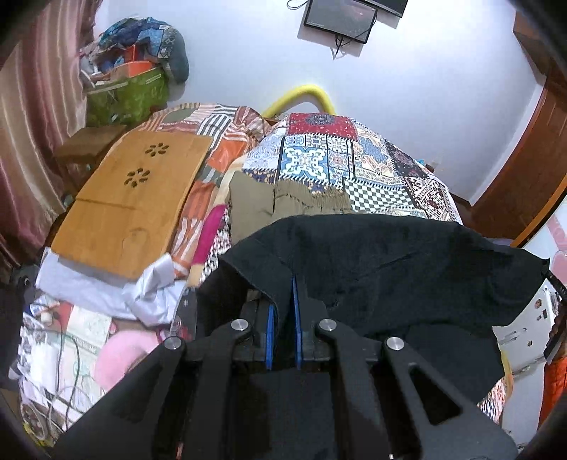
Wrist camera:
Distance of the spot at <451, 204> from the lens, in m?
About 0.619 metres.
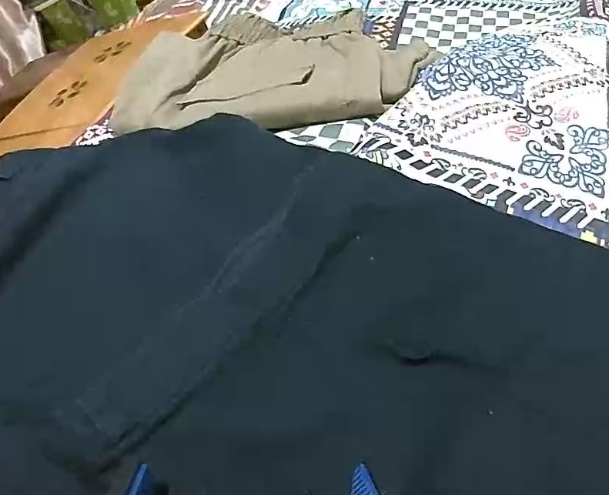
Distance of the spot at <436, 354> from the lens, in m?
About 0.137 metres.
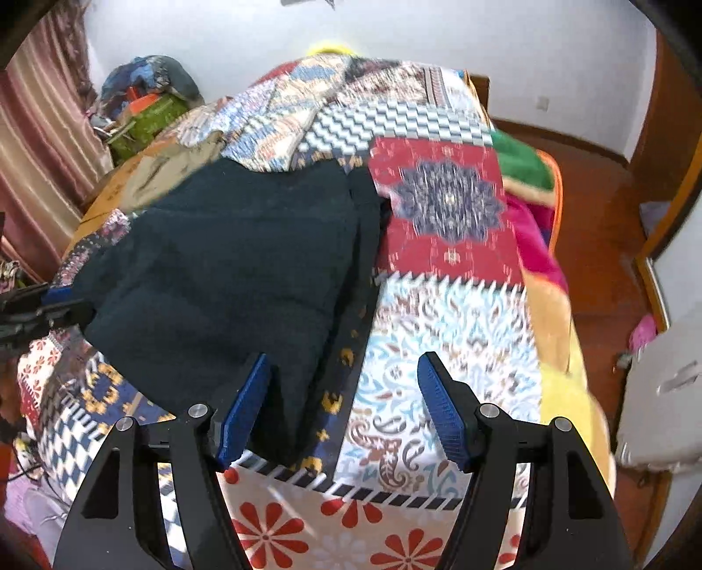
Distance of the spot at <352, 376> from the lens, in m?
About 0.162 metres.
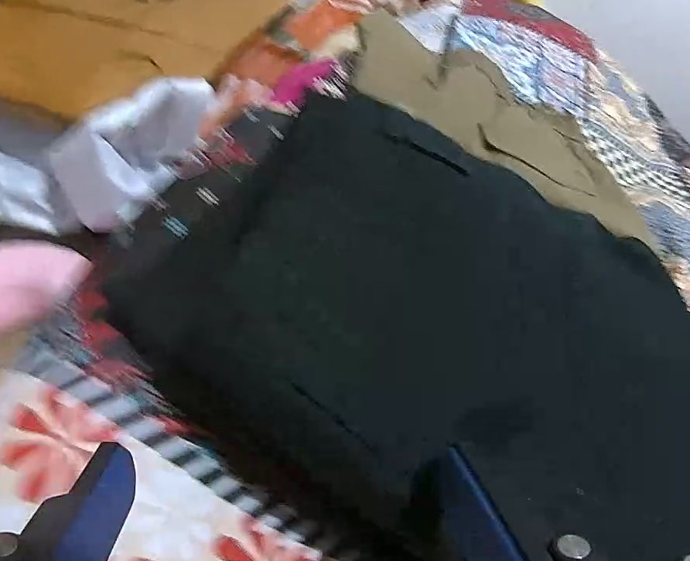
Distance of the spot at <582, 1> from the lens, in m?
About 1.238 metres.
